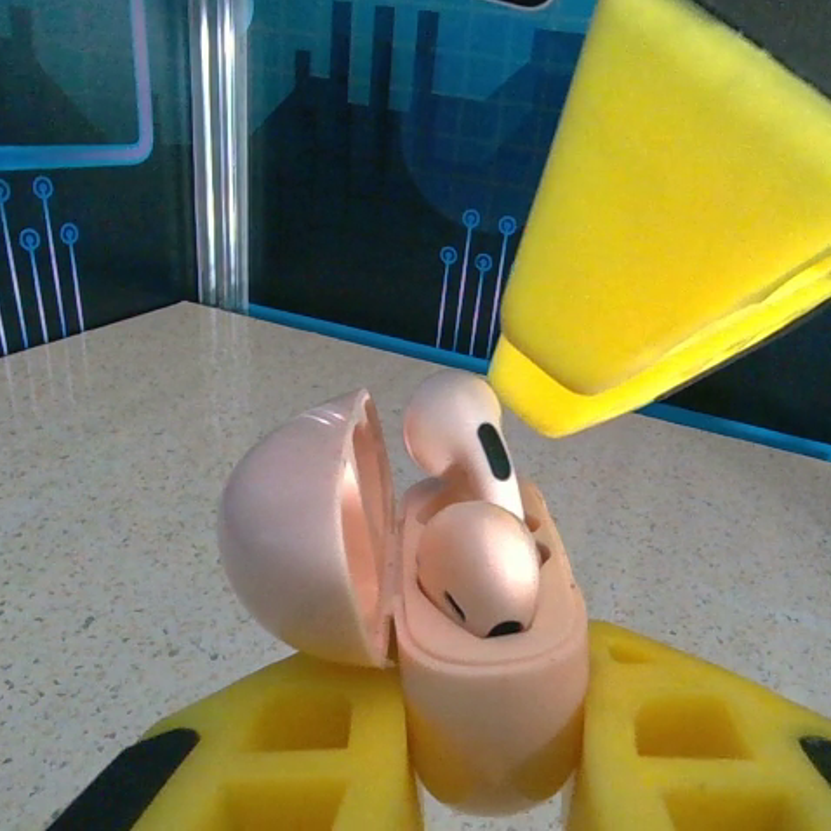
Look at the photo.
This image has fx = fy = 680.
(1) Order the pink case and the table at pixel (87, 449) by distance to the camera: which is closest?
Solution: the pink case
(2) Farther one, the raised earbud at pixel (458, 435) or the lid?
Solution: the raised earbud
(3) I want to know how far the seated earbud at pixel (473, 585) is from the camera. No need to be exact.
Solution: 3 inches
